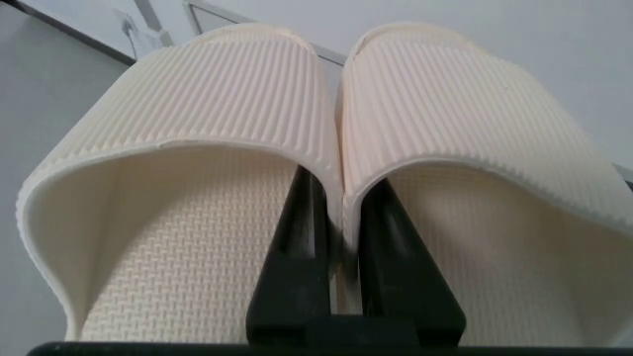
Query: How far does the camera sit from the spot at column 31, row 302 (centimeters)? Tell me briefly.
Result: The camera is 104.1 centimetres from the spot at column 31, row 302.
